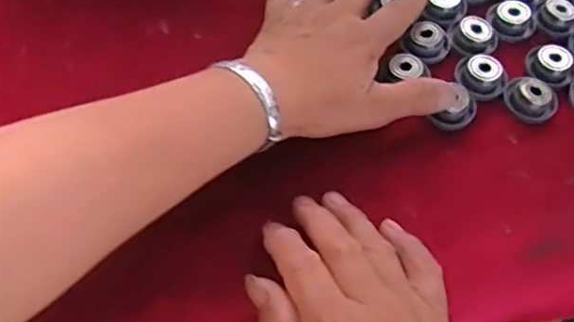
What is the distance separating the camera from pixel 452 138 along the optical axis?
0.379 metres

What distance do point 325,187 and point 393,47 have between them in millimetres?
111

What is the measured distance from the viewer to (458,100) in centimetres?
37.8

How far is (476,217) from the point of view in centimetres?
34.9

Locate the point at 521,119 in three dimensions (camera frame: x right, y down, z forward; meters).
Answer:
(0.152, -0.027, 0.390)

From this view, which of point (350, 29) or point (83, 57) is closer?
point (350, 29)

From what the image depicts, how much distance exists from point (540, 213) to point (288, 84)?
165 millimetres

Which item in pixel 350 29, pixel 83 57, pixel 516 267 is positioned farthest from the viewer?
pixel 83 57

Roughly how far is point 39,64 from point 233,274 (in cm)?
20.0

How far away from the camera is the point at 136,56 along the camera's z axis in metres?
0.414

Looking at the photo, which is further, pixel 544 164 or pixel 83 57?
pixel 83 57

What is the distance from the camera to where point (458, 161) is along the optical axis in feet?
1.218

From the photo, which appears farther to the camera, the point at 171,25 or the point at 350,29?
the point at 171,25

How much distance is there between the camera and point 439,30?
0.415m

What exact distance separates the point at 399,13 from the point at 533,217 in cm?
15.2

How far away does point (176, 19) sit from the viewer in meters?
0.428

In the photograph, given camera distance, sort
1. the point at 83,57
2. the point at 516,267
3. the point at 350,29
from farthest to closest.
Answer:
1. the point at 83,57
2. the point at 350,29
3. the point at 516,267

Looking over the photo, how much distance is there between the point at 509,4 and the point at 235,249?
261mm

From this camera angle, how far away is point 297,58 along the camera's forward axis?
354 millimetres

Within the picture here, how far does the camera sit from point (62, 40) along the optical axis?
1.367 ft

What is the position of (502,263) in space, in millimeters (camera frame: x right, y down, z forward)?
(120, 57, 336)

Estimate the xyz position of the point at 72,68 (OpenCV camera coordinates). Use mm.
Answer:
(-141, -61, 406)

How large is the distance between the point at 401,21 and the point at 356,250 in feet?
0.536
